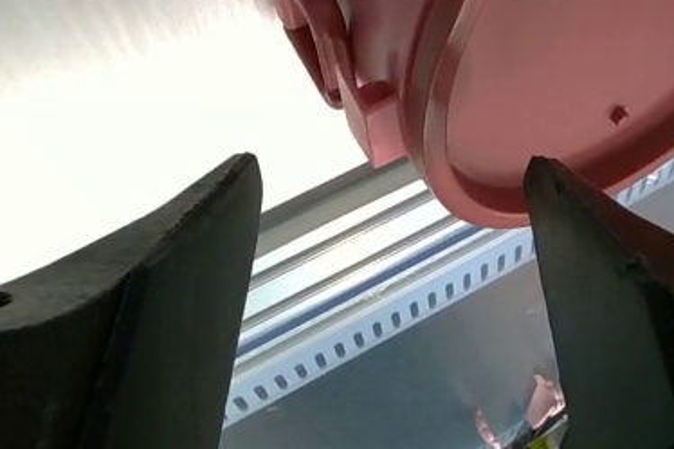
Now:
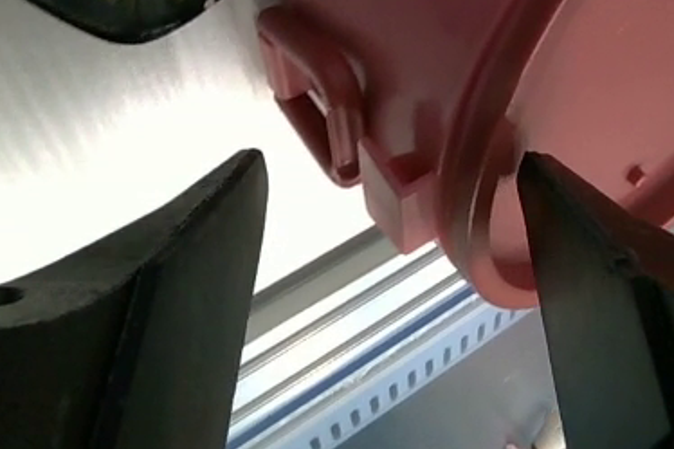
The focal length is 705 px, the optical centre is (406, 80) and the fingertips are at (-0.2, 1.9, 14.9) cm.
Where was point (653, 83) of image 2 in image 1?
[629, 27]
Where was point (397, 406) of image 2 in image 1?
[419, 323]
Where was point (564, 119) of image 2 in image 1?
[533, 58]
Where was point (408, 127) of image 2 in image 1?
[384, 55]
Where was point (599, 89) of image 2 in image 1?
[567, 29]
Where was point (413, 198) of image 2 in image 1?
[376, 116]
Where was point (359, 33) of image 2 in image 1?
out of view
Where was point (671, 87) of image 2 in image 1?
[651, 32]
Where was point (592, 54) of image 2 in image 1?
out of view
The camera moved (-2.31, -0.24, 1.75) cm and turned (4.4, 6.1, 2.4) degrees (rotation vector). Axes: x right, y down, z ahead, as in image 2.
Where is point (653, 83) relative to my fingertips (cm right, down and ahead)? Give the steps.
Match in image 1: (629, 27)
Lens distortion: small
Corrected for the turn = (629, 27) rotated by (-4.4, -6.1, -2.4) degrees = (547, 75)
Shift in x = 547 - 653 = -106 px
Pixels from centre = 547 - 406 = 141 px
Depth = (focal length · move right - pixels from centre · move ahead) / shift = (705 · (-2.31) - 141 · 1.75) / (-106) = (-1628.55 - 246.75) / (-106) = -1875.3 / (-106) = 17.7 cm
Right of the camera = (x - centre x) · depth / focal length = (653 - 406) · 17.7 / 705 = 6.2 cm
Down from the camera = (y - centre y) · depth / focal length = (83 - 80) · 17.7 / 705 = 0.1 cm
From the fingertips = (right, down, depth) - fingertips = (6.2, 0.1, 17.7) - (-0.2, 1.9, 14.9) = (6.4, -1.8, 2.8) cm
Would closing now pinch that exact spot? no
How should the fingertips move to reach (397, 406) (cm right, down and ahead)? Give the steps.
Match in image 1: (419, 323)
Lens distortion: small
Corrected for the turn = (419, 323) rotated by (-4.4, -6.1, -2.4) degrees = (355, 387)
Shift in x = 355 - 397 = -42 px
Pixels from centre = 355 - 406 = -51 px
Depth = (focal length · move right - pixels from centre · move ahead) / shift = (705 · (-2.31) - (-51) · 1.75) / (-42) = (-1628.55 - (-89.25)) / (-42) = -1539.3 / (-42) = 36.6 cm
Right of the camera = (x - centre x) · depth / focal length = (397 - 406) · 36.6 / 705 = -0.5 cm
Down from the camera = (y - centre y) · depth / focal length = (406 - 80) · 36.6 / 705 = 16.9 cm
From the fingertips = (right, down, depth) - fingertips = (-0.5, 16.9, 36.6) - (-0.2, 1.9, 14.9) = (-0.3, 15.0, 21.7) cm
Would closing now pinch that exact spot? no
